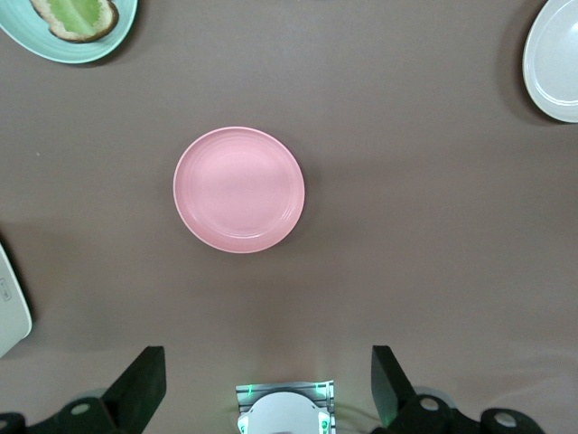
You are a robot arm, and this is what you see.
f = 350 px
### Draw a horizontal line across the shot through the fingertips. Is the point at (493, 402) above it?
No.

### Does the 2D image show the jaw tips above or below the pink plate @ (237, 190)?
The jaw tips appear below the pink plate @ (237, 190) in the 2D image.

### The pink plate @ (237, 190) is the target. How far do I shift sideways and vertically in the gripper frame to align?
It's 7.5 centimetres to the left and 7.6 centimetres up.

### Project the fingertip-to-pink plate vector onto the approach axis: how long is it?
Approx. 39.4 centimetres.

